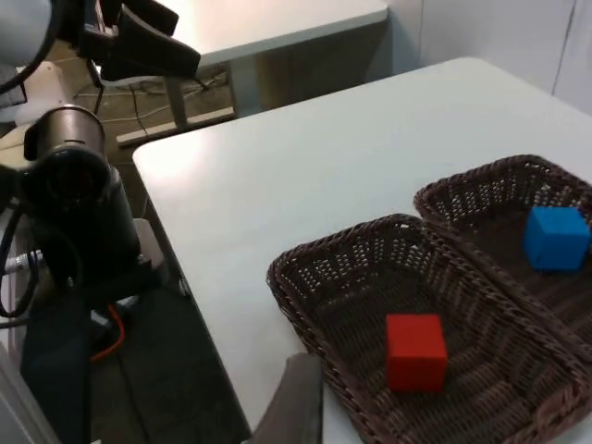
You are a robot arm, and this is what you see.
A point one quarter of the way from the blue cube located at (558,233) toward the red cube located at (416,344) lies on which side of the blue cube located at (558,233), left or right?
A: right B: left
B
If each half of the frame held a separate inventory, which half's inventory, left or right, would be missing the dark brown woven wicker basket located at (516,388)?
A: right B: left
B
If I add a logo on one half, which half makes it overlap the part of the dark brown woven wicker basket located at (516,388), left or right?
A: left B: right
B
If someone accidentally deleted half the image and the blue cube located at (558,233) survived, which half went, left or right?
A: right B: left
B
